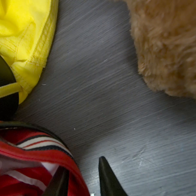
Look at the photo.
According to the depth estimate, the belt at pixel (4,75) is 12.8 cm from the camera.
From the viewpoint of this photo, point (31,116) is 16.7 cm away.
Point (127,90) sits 14.5 cm from the camera.
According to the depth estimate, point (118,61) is 14.8 cm from the camera.
